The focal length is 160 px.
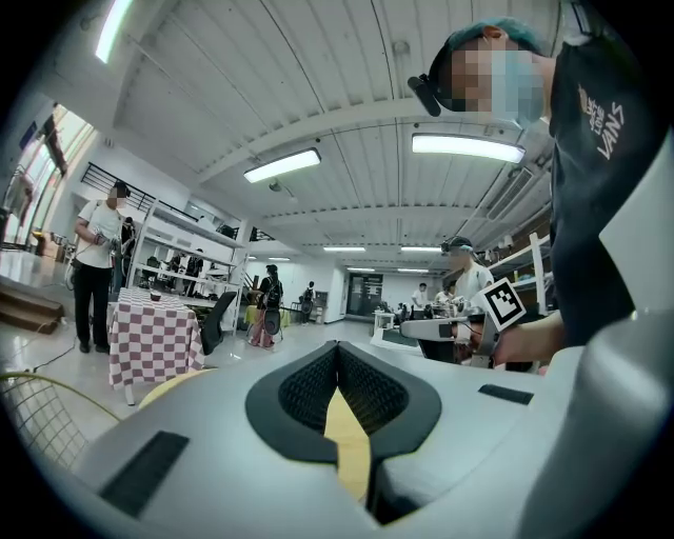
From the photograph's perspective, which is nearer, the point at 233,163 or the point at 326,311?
the point at 233,163

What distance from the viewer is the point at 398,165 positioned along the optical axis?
1.965 m

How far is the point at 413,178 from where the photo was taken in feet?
7.042

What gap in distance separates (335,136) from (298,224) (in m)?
2.810

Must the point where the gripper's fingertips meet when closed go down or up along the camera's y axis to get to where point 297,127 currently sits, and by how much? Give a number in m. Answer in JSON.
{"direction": "up", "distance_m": 1.662}

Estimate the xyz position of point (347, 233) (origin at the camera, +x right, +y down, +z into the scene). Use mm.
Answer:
(249, -949, 4370)

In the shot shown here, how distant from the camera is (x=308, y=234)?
476.2 cm

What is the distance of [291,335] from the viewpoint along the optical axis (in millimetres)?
3668

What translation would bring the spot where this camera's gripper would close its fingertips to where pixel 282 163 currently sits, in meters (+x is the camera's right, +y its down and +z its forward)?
(-0.692, -1.336, 1.597)

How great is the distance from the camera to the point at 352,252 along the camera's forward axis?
521.5 cm

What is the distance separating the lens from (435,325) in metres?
0.216

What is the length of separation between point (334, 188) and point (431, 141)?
1804mm

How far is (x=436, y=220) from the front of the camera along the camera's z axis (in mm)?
3108

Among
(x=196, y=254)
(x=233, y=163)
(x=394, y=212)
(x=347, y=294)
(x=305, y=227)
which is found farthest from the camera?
(x=347, y=294)

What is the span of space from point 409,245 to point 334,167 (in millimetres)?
3269

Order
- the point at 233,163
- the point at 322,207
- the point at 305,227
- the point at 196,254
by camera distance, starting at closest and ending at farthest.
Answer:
1. the point at 233,163
2. the point at 196,254
3. the point at 322,207
4. the point at 305,227

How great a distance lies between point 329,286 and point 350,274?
0.900 m

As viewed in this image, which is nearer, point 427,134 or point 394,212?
point 427,134

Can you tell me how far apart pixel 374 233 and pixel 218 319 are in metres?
3.862

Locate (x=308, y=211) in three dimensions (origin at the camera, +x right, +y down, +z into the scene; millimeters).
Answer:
(-695, -1300, 3532)

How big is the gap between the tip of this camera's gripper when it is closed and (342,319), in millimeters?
5930

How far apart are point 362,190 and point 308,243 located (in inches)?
129.41

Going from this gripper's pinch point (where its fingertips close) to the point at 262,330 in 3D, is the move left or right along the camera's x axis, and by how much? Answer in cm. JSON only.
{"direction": "left", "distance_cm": 138.8}

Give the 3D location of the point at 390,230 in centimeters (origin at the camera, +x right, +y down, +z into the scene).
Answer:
(132.3, -94.3, 387.3)

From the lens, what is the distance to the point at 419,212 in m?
2.782

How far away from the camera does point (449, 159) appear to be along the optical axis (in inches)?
64.16
